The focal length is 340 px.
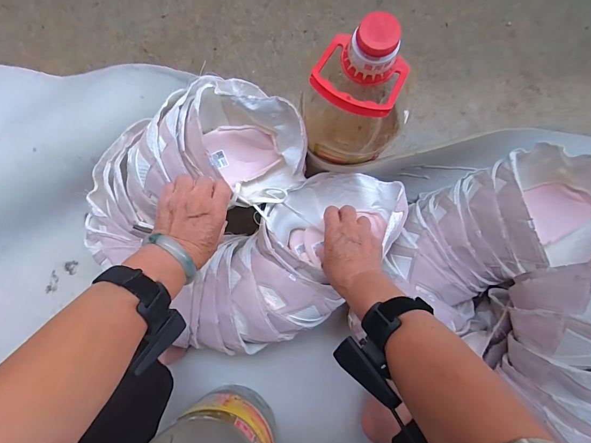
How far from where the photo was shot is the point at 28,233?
61.0 centimetres

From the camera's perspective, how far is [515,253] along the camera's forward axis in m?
0.489

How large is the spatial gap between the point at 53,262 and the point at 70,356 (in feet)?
1.667

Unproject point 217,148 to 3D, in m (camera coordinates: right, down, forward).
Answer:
(-0.115, -0.106, 0.496)

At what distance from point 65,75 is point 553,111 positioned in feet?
3.237

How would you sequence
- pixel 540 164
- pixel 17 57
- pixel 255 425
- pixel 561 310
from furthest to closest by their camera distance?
pixel 17 57
pixel 540 164
pixel 255 425
pixel 561 310

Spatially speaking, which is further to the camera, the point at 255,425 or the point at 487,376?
the point at 255,425

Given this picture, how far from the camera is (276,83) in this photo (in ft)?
2.317

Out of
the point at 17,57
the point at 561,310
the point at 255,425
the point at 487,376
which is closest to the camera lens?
the point at 487,376

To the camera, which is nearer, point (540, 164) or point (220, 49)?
point (540, 164)

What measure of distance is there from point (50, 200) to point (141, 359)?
0.446 meters

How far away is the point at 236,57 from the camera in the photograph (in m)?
0.711

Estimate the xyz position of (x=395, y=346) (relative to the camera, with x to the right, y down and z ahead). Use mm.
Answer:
(87, 109, 303)

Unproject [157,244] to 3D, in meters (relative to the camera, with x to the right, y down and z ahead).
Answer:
(-0.139, 0.023, 0.339)

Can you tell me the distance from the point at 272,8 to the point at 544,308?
72.2 cm

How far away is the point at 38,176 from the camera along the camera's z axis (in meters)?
0.577

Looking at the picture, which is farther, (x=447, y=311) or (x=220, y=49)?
(x=220, y=49)

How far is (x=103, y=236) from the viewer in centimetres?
52.6

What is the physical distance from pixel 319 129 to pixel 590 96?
25.70 inches

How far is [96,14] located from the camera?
71.1cm

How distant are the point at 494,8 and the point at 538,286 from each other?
0.648 meters

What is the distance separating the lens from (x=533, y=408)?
393 millimetres

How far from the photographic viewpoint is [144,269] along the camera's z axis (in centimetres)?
30.3
